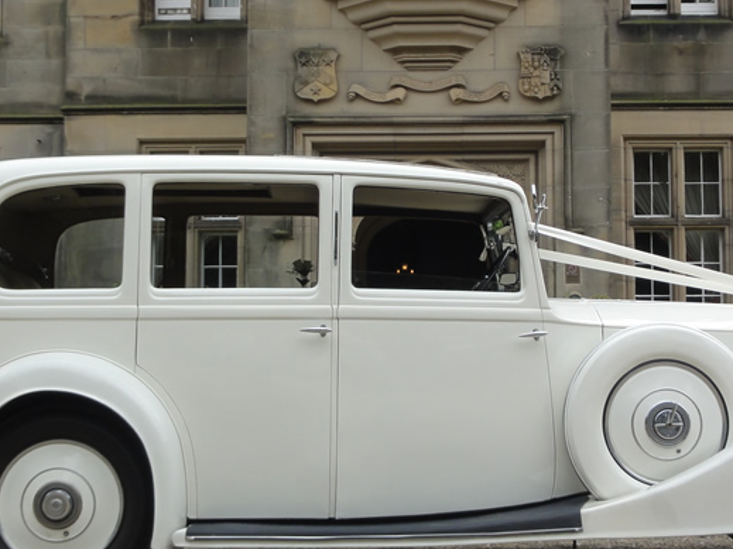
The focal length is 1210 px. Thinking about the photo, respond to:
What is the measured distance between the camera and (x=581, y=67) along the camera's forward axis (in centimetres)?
1102

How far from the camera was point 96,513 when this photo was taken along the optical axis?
529 cm

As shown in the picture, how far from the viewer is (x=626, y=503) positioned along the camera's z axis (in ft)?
16.8

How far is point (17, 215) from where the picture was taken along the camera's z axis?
5629 millimetres

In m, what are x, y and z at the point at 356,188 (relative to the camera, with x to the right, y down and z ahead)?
(-0.04, -0.40, 5.53)

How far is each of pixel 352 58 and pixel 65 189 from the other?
239 inches

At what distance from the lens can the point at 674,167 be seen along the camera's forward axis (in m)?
12.4

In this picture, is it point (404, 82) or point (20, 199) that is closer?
point (20, 199)

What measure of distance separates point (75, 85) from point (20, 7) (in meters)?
1.46

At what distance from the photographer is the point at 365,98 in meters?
11.2

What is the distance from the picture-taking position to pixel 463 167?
1122 cm

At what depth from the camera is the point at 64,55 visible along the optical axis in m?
13.4

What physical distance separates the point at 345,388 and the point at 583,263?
1.38m

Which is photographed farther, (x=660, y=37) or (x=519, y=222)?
(x=660, y=37)

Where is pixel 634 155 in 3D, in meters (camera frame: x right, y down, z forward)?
(2.83, -1.25, 12.57)

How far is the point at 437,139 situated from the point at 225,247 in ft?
18.9

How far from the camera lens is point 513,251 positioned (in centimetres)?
560

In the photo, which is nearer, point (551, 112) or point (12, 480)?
point (12, 480)

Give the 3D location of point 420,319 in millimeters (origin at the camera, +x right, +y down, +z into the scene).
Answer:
(239, 200, 5349)

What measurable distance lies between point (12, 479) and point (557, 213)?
22.3 feet

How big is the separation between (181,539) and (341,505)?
692 mm
